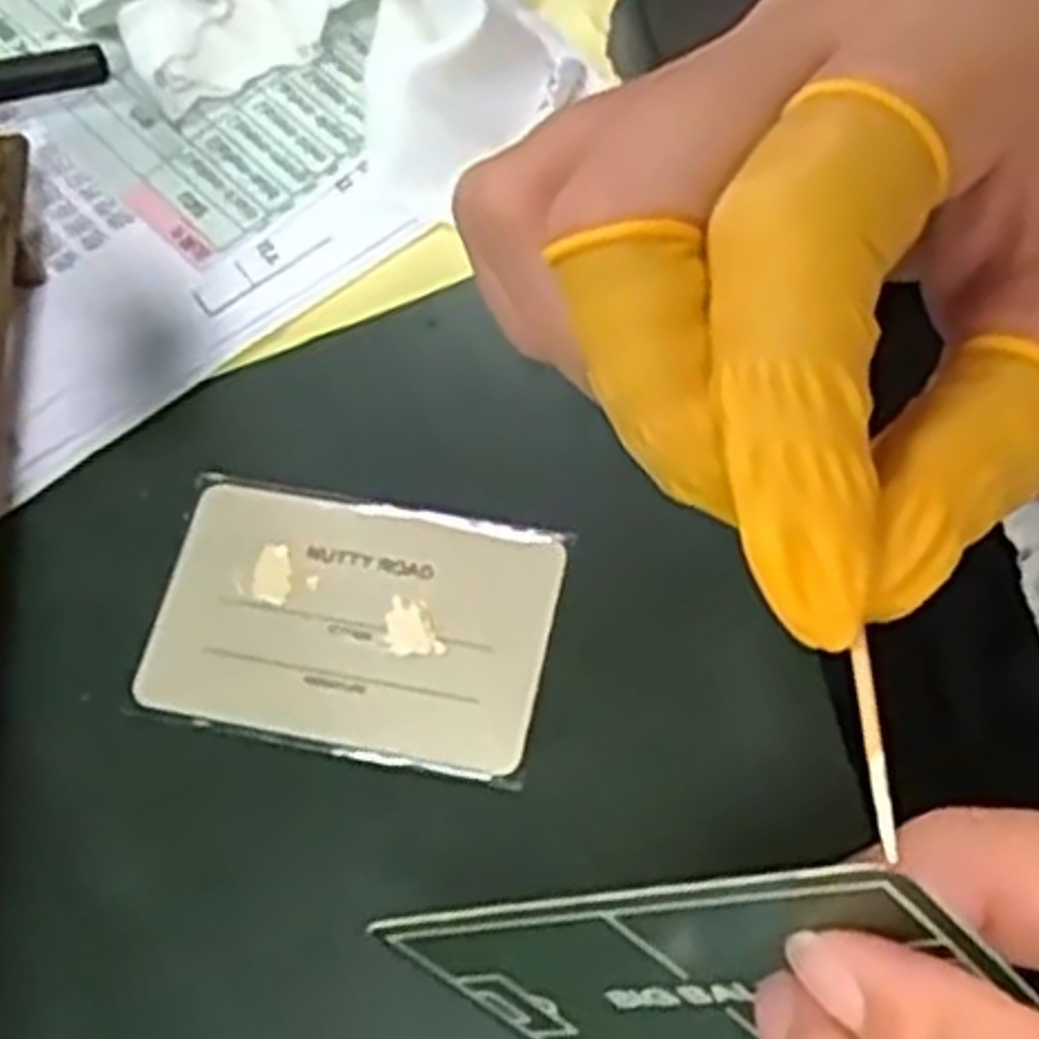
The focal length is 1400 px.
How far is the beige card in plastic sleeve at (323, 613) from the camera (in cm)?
30.2
